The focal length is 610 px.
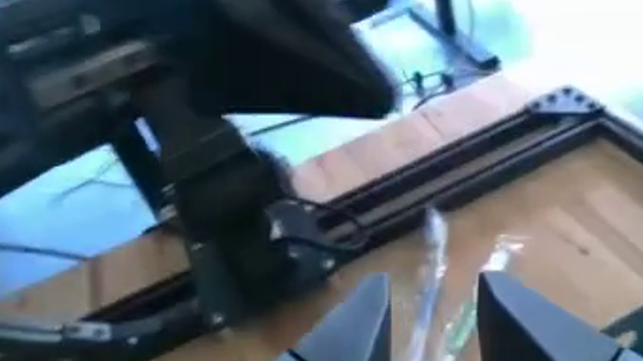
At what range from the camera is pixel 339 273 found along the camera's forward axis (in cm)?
56.8

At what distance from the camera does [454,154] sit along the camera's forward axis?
63.2 centimetres

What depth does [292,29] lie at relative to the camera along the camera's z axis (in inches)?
8.71

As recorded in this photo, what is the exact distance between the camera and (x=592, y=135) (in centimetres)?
60.2

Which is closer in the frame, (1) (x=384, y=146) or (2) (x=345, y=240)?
(2) (x=345, y=240)

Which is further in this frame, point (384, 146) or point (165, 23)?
point (384, 146)

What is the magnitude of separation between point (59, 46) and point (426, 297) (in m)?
0.37

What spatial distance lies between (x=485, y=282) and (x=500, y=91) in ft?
2.11

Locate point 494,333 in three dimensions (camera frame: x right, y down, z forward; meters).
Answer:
(0.026, 0.023, 0.090)

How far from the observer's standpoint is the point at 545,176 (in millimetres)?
585

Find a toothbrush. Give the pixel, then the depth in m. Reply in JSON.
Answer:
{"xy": [426, 309], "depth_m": 0.500}

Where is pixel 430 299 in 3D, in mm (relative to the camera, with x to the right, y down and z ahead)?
(92, 100, 506)

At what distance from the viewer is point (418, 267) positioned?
545 millimetres

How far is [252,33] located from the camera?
217 mm

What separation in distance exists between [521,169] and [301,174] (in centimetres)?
24.3

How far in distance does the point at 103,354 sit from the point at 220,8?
41.3cm

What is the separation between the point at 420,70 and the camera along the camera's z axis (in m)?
2.51

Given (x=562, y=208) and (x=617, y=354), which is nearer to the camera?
(x=617, y=354)
